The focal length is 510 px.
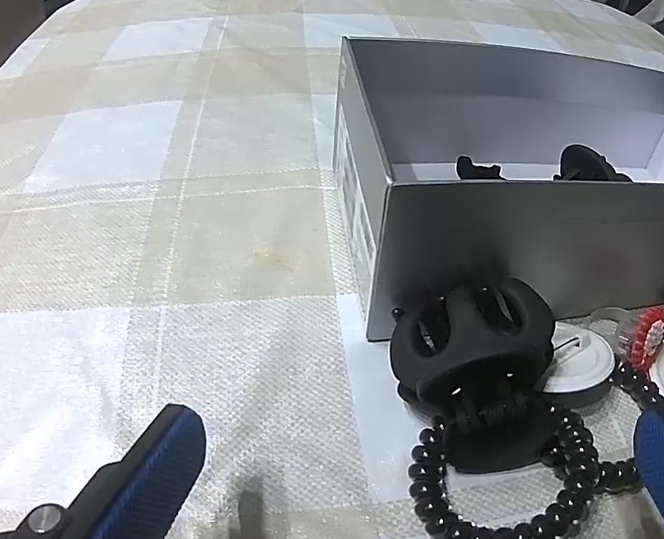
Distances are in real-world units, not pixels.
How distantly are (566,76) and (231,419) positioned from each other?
19.9 centimetres

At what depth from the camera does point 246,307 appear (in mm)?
173

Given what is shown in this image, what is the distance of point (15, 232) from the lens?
0.194 m

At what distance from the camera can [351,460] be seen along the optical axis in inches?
5.35

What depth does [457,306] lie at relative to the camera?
0.444ft

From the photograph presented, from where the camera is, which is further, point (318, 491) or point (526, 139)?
point (526, 139)

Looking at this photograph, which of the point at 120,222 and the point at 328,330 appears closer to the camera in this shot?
the point at 328,330

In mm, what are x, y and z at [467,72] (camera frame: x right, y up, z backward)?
(56, 85, -199)

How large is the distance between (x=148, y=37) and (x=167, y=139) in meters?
0.158

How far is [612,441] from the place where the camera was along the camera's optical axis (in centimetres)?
13.7

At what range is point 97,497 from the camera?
0.074 m

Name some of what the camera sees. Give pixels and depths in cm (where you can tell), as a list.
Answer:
- table (92, 200): 20.9 cm
- silver open box (583, 241): 14.3 cm
- black bead bracelet (501, 519)

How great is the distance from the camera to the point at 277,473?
133 mm

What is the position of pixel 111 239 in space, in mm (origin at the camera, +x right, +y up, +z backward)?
(-91, 12, -193)

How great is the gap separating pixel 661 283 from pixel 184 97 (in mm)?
261

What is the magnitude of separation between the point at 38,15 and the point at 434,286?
1.905 ft

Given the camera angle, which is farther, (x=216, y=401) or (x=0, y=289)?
(x=0, y=289)

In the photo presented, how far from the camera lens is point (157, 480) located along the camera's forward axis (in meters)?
0.089
